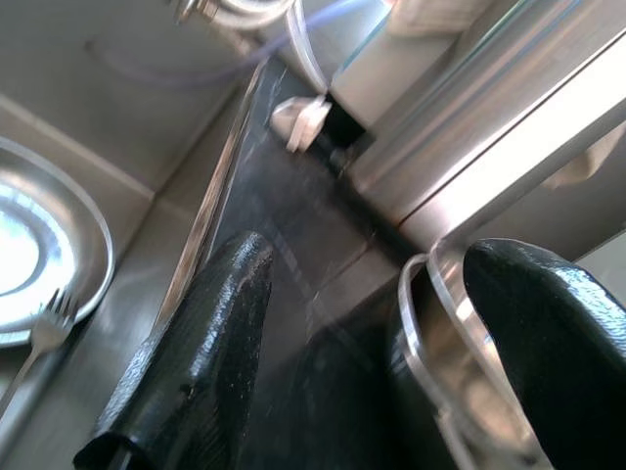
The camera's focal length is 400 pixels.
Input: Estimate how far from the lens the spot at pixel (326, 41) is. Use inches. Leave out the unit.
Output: 17.6
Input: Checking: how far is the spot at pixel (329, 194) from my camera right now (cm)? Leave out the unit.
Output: 28.1
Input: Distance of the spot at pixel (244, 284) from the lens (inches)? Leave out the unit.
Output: 2.8
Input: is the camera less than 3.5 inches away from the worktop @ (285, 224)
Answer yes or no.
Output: no
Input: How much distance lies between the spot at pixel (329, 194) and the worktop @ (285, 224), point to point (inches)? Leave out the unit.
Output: 3.2
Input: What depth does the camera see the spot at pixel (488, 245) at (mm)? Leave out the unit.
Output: 93
